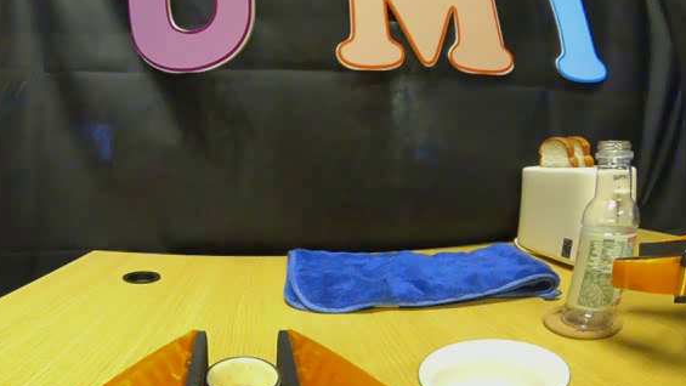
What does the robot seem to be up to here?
Handling items on a table
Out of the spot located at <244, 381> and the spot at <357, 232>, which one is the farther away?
the spot at <357, 232>
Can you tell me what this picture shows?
A wooden table in front of a black backdrop with large colourful letters holds a folded blue cloth, a clear glass bottle, a white toaster with bread and a white dish, with orange gripper fingers in view.
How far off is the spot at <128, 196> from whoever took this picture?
about 55.9 cm
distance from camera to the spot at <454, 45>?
about 59.2 cm
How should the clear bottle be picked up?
Gently, upright, gripping around its body
